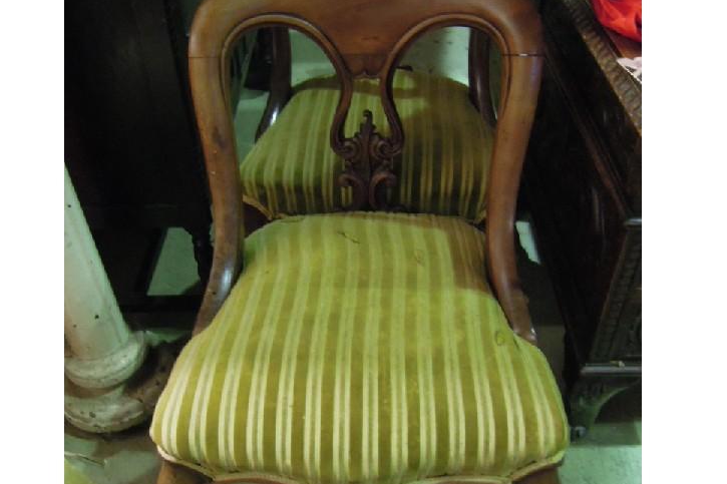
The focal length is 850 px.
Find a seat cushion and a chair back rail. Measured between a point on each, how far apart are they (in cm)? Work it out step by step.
Seat cushion: at (360, 364), depth: about 100.0 cm
Chair back rail: at (367, 53), depth: about 107.9 cm
Offset across the image: about 38.0 cm
Depth offset = 107.9 - 100.0 = 7.9 cm
Total distance = sqrt(offset across the image^2 + depth offset^2) = sqrt(38.0^2 + 7.9^2) = 38.8 cm
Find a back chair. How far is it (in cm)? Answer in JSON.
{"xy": [430, 95], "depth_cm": 142.6}
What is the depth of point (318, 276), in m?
1.107
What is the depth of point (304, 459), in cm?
96.7
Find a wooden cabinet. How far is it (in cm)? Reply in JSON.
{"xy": [591, 194], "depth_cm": 129.1}
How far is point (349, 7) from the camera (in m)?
1.050
